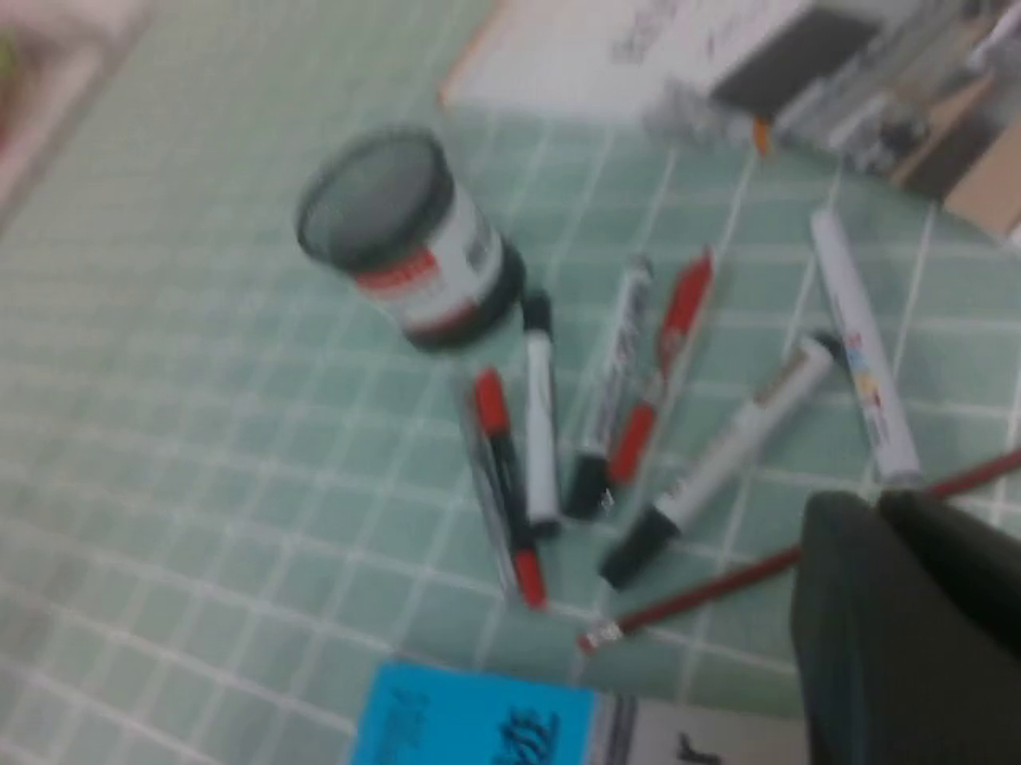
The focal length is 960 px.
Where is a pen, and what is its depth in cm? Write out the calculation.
Pixel: (675, 509)
Edges: (608, 582), (832, 337)
Size in the image = sqrt((832 - 608)^2 + (582 - 337)^2) = 332 px
Real size ≈ 14.8 cm
Depth = focal length * real size / size in the image = 960 * 14.8 / 332 = 42.8 cm
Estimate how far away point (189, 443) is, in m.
0.64
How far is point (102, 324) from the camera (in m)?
0.78
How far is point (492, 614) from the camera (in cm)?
45.4
